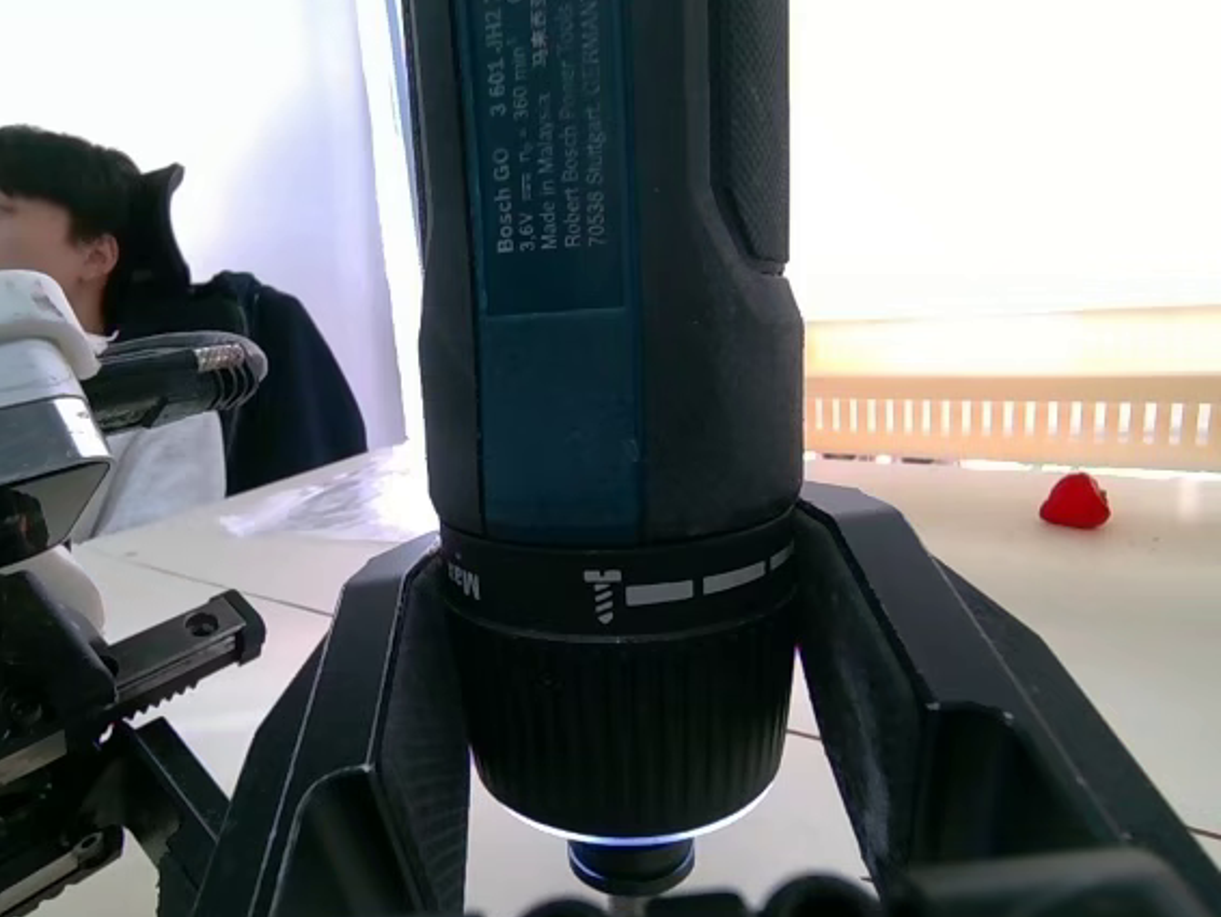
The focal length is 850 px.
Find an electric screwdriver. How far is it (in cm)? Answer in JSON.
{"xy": [613, 333], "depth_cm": 7.0}
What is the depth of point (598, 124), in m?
0.07
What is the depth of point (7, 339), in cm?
9.1
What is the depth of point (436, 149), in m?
0.07
